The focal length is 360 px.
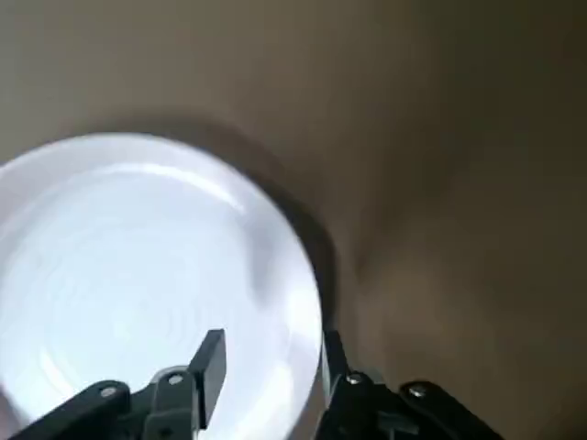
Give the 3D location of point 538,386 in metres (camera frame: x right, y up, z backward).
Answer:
(0.143, -0.097, -0.206)

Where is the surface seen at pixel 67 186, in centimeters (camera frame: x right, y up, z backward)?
(-11.3, 1.8, -17.6)

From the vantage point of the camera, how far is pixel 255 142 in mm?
185

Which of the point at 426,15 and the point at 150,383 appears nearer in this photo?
the point at 150,383

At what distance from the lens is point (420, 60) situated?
0.620 ft

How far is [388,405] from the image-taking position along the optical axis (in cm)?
10.1

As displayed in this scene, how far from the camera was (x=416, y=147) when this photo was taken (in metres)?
0.19

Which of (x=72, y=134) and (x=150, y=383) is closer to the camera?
(x=150, y=383)

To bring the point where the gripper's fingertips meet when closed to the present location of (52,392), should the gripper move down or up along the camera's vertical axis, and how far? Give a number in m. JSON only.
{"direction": "down", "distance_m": 0.035}

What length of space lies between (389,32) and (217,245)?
0.473 ft

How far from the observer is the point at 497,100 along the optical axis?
194 millimetres

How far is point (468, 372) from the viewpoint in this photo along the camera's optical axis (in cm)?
20.2

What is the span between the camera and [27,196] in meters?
0.17

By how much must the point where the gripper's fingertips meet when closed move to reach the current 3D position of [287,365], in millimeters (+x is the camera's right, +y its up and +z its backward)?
(5, -21, -32)

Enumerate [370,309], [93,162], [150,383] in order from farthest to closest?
[370,309], [93,162], [150,383]

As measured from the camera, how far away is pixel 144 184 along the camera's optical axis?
180 mm

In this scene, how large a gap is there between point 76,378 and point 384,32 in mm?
244

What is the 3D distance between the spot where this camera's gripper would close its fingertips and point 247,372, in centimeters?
4.8

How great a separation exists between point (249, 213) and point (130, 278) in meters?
0.07

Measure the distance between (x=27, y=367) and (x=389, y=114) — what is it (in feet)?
0.76

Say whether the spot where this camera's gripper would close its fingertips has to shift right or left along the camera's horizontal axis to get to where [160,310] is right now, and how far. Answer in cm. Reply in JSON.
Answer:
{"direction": "left", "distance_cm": 6.2}

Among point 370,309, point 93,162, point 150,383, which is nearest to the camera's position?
point 150,383

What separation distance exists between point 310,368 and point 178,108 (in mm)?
148

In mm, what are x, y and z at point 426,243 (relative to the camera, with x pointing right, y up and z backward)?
(73, -12, -196)

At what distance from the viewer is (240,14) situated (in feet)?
0.59

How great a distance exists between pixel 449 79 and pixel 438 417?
0.555 feet
